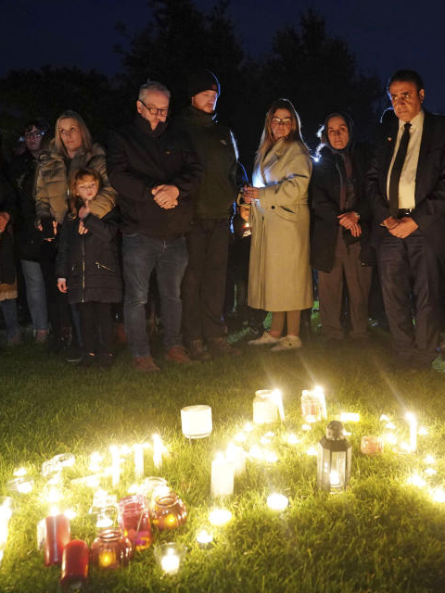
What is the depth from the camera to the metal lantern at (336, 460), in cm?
289.6
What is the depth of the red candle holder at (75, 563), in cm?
220.5
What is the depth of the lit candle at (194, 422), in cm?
351.0
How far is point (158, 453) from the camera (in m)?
3.160
